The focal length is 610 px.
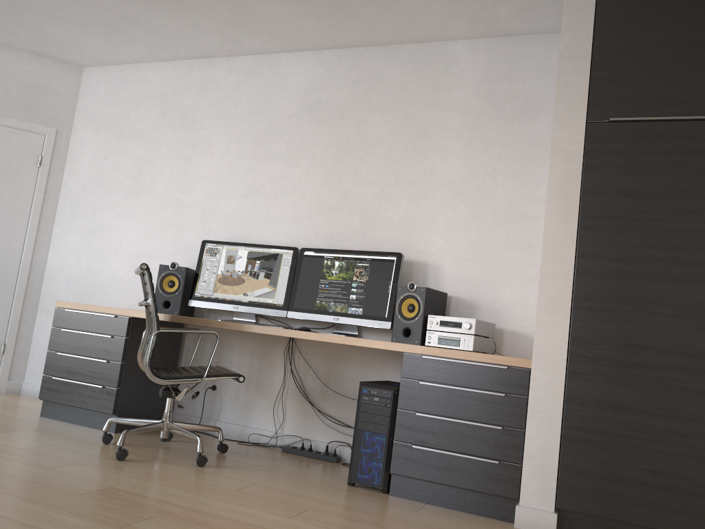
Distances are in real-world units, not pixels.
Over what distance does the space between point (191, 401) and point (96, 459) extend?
1.18m

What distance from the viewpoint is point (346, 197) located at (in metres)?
4.00

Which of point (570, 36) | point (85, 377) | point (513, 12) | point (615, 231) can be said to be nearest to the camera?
point (615, 231)

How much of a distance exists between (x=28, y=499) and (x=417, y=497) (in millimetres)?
1694

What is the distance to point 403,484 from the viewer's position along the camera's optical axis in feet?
9.86

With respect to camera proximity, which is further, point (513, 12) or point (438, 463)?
point (513, 12)

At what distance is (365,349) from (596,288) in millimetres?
1489

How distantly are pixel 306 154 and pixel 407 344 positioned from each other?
5.54 ft

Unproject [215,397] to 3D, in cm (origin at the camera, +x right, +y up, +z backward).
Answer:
(-92, -89, -411)

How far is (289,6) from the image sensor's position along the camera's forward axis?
3.74m

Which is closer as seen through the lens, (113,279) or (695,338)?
(695,338)

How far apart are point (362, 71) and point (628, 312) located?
236 cm

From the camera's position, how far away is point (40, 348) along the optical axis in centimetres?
476

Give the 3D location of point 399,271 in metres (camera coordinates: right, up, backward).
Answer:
(0.28, -0.04, -3.60)

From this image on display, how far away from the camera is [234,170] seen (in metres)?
4.36

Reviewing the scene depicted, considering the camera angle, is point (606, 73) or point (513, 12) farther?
point (513, 12)

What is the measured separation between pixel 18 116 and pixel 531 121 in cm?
395

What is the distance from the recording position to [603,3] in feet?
9.79

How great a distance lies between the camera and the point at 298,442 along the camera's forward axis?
382cm

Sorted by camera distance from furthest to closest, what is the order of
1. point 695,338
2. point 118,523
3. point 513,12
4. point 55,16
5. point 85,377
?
point 55,16 → point 85,377 → point 513,12 → point 695,338 → point 118,523

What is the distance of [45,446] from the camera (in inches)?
123

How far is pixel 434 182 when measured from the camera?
3788mm

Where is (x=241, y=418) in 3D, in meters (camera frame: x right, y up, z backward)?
(-0.73, -1.01, -4.01)
